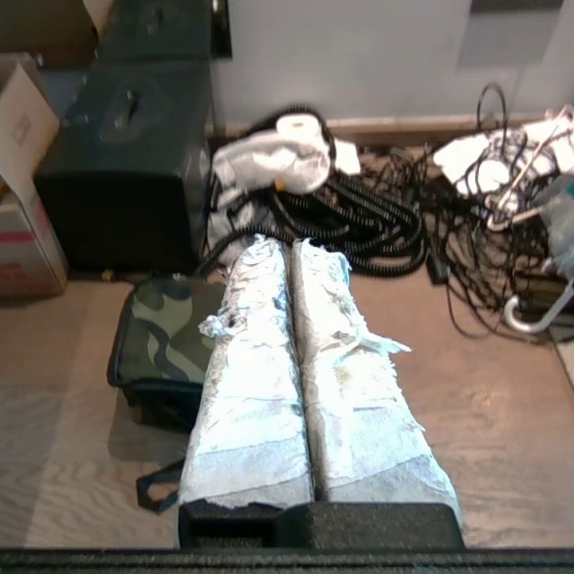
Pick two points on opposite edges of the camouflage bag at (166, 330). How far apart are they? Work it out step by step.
Actual size ≈ 23.6 cm
Opposite edges: (144, 423), (179, 280)
Size in pixels = √((179 − 144)² + (423 − 280)²) = 147 px
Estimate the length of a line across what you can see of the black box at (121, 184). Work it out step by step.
Actual size ≈ 42.6 cm
Opposite edges: (120, 270), (124, 65)
Size in pixels = √((124 − 120)² + (270 − 65)²) = 205 px
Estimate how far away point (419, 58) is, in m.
1.081
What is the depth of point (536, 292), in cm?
92.9
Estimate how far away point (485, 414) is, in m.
0.799
